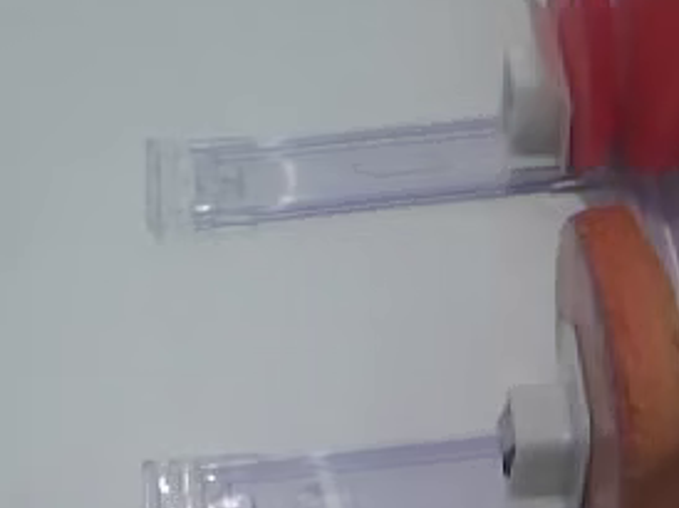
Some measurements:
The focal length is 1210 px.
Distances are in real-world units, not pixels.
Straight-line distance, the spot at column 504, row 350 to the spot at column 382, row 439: 50 mm.
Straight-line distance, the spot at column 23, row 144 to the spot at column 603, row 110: 213 mm.
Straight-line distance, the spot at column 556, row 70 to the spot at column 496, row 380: 104 mm.
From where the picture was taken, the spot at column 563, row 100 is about 395 mm away.
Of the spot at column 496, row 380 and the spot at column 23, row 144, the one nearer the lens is the spot at column 496, row 380.
